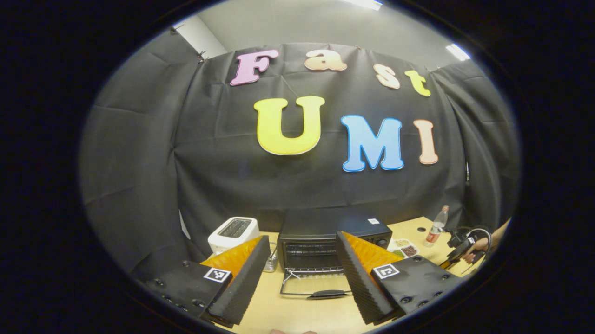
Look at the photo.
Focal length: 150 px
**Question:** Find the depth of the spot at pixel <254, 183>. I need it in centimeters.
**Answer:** 69.1 centimeters

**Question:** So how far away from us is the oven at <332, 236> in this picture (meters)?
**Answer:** 0.373 meters

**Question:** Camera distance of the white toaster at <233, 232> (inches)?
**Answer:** 17.4 inches

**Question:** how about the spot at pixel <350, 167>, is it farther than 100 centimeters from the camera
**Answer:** no

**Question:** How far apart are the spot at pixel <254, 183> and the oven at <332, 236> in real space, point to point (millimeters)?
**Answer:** 467 millimeters

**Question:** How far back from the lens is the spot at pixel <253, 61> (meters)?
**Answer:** 0.667 meters

